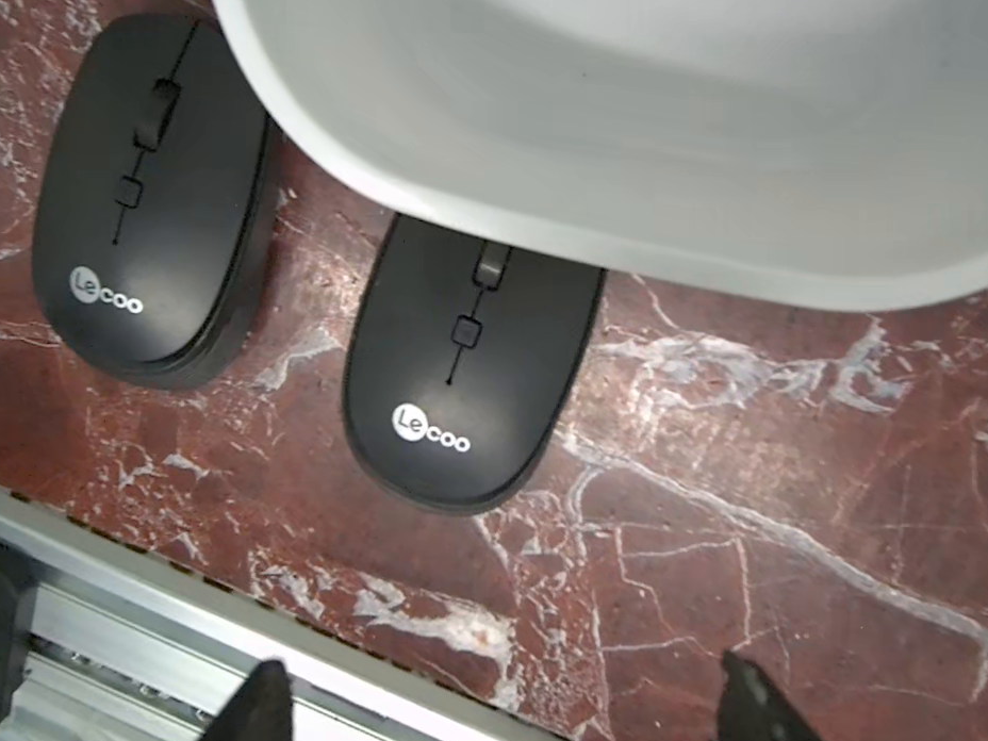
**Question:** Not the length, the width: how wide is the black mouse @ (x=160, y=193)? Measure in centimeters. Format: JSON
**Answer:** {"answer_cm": 6.0}

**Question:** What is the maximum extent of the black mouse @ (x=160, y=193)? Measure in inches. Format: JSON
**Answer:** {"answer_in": 3.5}

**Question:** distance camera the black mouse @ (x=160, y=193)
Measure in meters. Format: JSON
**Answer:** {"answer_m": 0.181}

